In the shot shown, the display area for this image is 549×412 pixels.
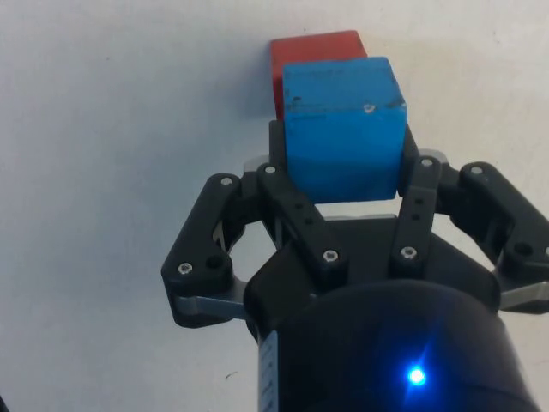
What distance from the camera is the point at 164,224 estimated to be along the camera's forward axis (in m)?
0.39

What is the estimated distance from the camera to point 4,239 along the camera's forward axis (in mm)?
392

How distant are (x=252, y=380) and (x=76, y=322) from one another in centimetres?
17.5

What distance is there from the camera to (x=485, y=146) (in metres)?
0.35

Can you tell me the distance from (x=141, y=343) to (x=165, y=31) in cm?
28.9

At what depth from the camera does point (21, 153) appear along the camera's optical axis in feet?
1.13

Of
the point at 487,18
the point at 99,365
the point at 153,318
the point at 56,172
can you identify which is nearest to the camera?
the point at 487,18

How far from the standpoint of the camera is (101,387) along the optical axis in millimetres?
515

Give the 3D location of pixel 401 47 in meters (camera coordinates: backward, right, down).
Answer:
(-0.306, 0.073, -0.098)

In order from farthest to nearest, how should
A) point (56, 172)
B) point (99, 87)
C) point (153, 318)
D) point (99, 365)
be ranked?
point (99, 365) > point (153, 318) > point (56, 172) > point (99, 87)

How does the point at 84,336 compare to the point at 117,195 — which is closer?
the point at 117,195

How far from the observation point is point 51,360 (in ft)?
1.60

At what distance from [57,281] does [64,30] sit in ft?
0.69

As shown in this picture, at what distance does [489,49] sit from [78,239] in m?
0.31

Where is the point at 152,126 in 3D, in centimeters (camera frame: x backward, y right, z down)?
(-33.5, -7.9, -5.7)

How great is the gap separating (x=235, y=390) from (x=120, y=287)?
176 mm

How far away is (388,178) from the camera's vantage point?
20.4 centimetres

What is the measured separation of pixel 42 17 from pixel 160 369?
1.085ft

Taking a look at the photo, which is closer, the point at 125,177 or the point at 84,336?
the point at 125,177

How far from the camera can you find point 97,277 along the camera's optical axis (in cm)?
41.9

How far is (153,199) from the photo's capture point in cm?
37.2

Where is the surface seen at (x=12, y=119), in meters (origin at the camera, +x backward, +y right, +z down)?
(-0.330, -0.165, -0.060)

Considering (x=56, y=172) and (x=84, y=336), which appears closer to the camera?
(x=56, y=172)
